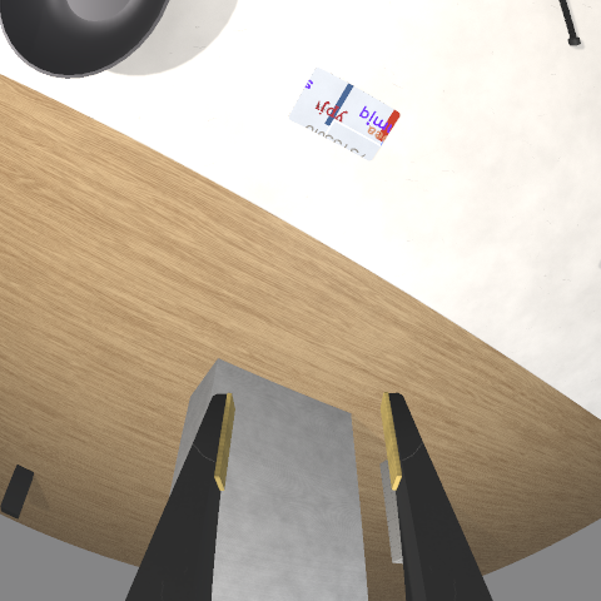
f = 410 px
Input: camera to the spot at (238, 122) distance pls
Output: I'd estimate 337 mm.
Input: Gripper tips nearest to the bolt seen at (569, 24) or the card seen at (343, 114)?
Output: The card is closer.
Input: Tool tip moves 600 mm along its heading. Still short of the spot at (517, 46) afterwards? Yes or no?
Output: no
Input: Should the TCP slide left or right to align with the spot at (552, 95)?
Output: I'm going with right.
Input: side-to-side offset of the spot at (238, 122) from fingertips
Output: Close to 60 mm left.
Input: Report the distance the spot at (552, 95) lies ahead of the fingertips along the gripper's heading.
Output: 294 mm forward.
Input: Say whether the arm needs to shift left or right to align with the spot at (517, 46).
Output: Should be right.
